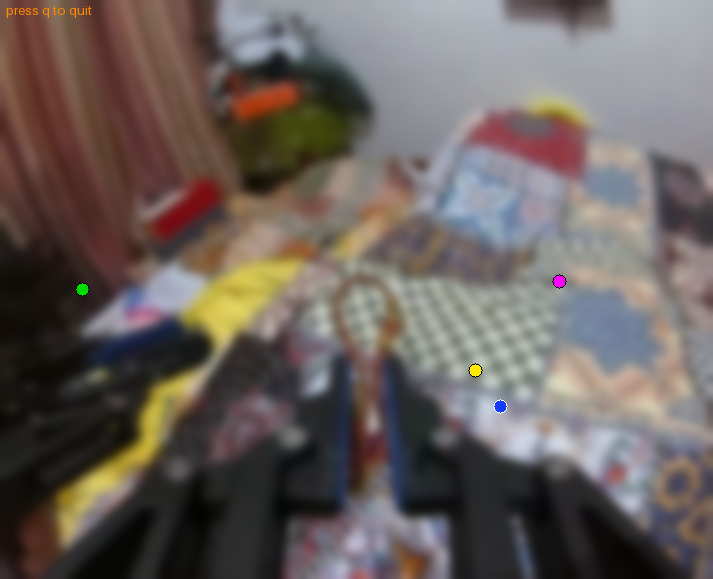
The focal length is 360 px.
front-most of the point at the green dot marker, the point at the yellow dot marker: point at the yellow dot marker
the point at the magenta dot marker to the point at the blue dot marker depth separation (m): 0.13
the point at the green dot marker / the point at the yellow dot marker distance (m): 1.77
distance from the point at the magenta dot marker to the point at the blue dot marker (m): 0.20
